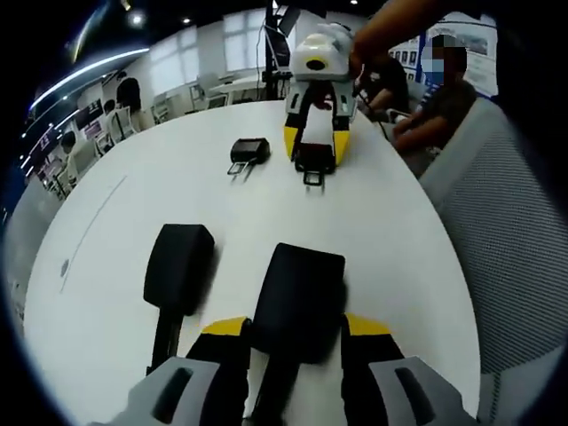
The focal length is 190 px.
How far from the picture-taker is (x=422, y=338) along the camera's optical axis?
0.324 ft

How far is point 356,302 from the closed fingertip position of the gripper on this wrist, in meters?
0.045

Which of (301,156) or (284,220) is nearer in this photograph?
(284,220)

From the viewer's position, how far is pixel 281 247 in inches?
4.87

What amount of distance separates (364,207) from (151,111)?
15.067 feet

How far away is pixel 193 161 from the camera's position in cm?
26.5

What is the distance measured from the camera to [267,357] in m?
0.102

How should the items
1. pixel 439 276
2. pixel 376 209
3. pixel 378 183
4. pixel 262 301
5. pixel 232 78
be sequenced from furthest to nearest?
pixel 232 78, pixel 378 183, pixel 376 209, pixel 439 276, pixel 262 301

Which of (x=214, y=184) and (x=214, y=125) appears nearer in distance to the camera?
(x=214, y=184)

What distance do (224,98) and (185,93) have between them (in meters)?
2.784

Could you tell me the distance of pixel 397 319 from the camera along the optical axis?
11.2 centimetres

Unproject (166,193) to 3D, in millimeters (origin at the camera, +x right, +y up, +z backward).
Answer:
(-175, 47, -217)

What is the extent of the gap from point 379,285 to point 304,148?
182 mm

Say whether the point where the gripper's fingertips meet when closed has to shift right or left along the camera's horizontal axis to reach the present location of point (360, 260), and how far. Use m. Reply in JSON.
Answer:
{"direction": "right", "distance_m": 0.053}

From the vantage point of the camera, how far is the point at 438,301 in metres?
0.115

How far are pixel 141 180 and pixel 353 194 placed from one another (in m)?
0.345

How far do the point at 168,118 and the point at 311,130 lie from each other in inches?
193.08

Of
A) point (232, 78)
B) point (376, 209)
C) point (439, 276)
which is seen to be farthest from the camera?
point (232, 78)

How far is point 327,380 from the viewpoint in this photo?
9.0 centimetres

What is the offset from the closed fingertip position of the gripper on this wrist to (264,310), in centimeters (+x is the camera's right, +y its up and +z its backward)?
(-1.9, 1.0, 1.4)

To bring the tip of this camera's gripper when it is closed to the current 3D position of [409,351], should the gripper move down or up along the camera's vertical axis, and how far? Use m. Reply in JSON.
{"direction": "down", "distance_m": 0.032}

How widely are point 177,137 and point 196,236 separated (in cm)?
39.6

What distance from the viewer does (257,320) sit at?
0.099 m

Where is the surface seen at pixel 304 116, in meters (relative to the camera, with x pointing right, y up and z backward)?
(0.018, 0.158, -0.237)

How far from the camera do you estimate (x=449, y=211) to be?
187 mm

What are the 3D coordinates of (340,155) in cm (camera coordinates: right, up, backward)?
(6.3, 9.4, -22.9)
